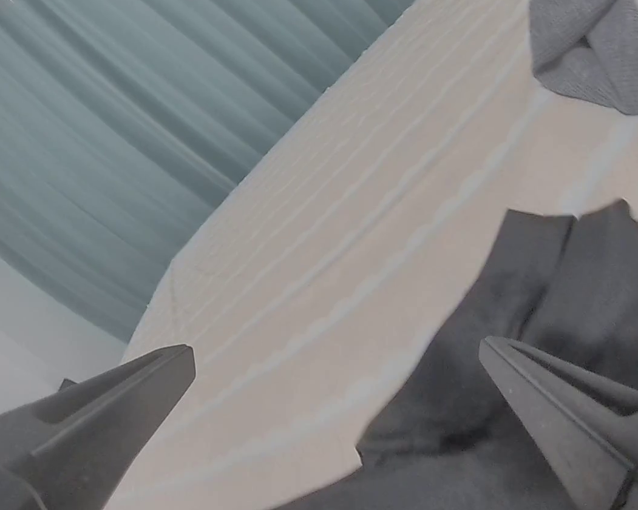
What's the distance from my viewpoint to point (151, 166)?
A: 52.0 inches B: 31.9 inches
A: 52.0 inches
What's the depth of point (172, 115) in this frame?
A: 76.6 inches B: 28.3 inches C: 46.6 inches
C: 46.6 inches
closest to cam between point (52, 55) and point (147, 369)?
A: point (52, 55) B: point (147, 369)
B: point (147, 369)
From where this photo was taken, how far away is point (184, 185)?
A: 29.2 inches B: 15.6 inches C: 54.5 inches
C: 54.5 inches
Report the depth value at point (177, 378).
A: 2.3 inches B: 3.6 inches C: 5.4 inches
B: 3.6 inches
